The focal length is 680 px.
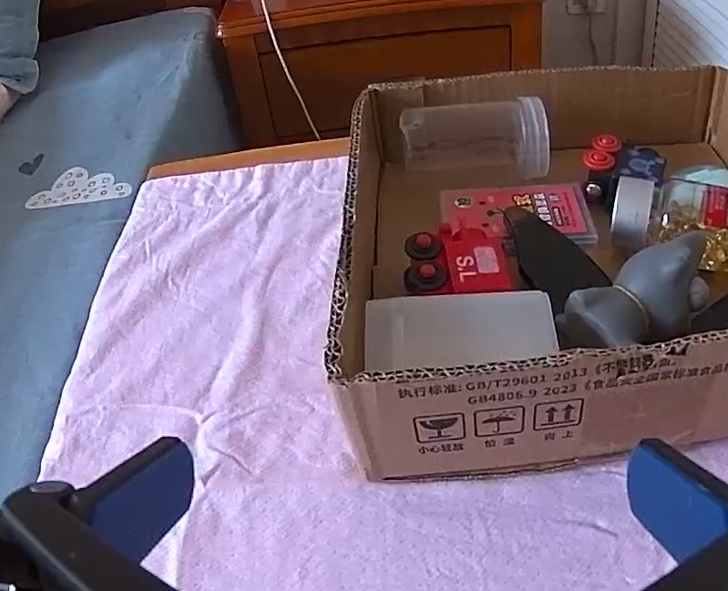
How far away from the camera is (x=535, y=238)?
1.152ft

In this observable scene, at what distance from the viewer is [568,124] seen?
43.6cm

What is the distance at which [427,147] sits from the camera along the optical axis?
1.342 feet

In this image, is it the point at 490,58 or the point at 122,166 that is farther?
the point at 490,58

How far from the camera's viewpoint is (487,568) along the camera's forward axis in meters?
0.265

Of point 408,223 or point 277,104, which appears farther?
point 277,104

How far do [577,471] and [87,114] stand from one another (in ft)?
2.471

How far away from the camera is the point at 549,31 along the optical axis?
4.367ft

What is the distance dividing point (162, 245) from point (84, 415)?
0.142 metres

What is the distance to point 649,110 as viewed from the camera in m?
0.426

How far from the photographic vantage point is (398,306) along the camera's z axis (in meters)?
0.303

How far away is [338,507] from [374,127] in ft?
0.816

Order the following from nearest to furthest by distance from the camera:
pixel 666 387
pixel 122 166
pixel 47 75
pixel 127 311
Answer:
pixel 666 387 < pixel 127 311 < pixel 122 166 < pixel 47 75

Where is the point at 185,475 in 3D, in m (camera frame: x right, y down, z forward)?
(-0.037, 0.037, 0.133)

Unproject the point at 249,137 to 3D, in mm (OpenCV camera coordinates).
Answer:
(-182, -248, 1041)

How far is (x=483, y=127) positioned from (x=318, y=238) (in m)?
0.125

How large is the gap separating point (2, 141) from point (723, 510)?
90.9 centimetres

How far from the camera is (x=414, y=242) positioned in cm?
34.3

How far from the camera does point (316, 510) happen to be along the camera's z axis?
29.8 centimetres

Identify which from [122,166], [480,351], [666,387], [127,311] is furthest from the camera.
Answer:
[122,166]

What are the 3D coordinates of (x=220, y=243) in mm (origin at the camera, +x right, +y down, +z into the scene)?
(-95, -34, 443)

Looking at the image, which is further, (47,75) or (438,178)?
(47,75)

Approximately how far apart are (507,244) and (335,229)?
0.395 ft
